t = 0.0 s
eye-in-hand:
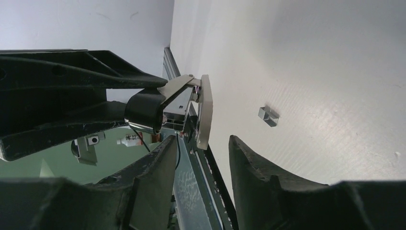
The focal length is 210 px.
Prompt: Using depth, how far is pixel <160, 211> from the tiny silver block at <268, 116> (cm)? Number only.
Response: 21.9

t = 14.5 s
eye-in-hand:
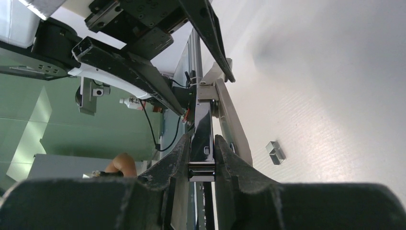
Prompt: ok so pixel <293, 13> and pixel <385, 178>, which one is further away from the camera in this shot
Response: pixel <293, 13>

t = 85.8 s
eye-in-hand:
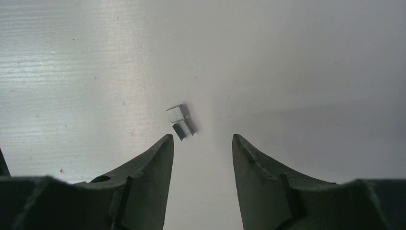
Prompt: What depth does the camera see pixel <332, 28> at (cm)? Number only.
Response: 15.4

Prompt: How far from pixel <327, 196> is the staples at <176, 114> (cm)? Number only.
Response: 15.2

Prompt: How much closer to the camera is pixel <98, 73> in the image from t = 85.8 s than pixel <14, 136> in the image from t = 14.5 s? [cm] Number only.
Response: 155.4

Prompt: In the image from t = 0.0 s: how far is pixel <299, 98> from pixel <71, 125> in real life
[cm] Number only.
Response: 22.0

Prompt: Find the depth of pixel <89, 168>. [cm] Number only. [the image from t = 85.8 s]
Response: 22.0

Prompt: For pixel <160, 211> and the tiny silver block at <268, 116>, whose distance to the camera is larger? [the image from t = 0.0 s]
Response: tiny silver block at <268, 116>

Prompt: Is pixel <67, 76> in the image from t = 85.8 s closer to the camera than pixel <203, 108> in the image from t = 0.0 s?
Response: nope

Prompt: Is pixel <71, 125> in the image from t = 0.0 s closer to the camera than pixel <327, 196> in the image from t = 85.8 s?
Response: nope

